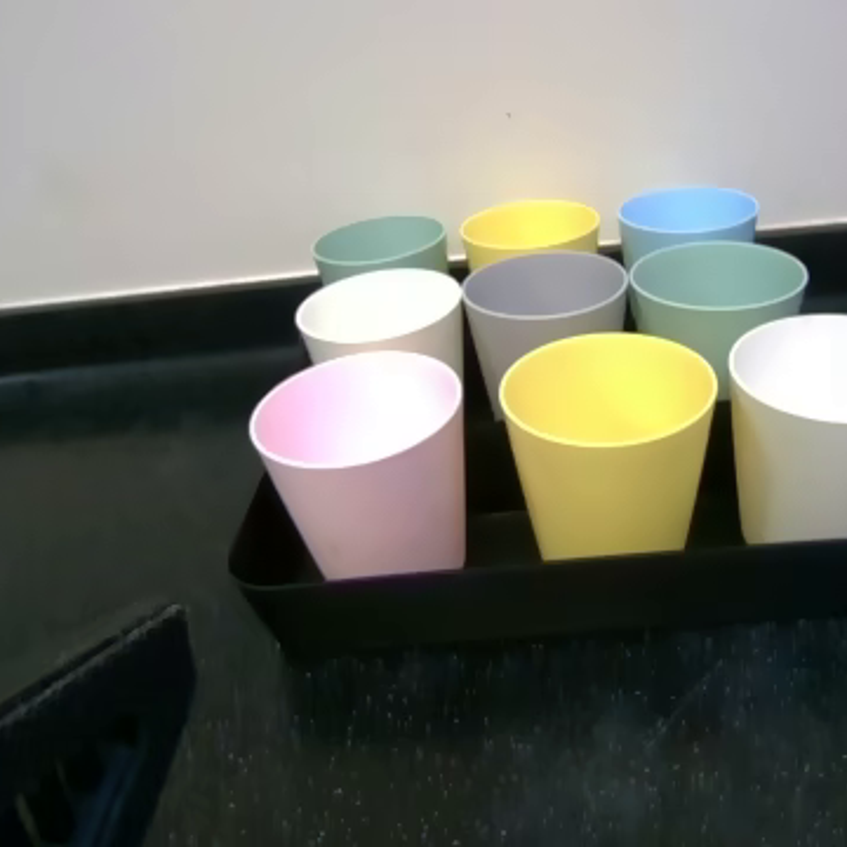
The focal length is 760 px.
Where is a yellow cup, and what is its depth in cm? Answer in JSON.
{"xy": [610, 391], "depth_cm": 36.6}
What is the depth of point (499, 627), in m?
0.324
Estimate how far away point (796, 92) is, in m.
0.559
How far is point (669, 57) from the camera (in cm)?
54.6
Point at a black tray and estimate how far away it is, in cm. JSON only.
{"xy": [714, 584], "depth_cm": 31.3}
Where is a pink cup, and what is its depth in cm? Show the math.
Location: (354, 431)
Edges: (352, 357), (363, 575)
Apparent span = √((363 − 352)² + (575 − 357)²) = 218 px
Actual span ≈ 10.0 cm
Distance = focal length × actual span / apparent span = 760 × 10.0 / 218 = 34.9 cm
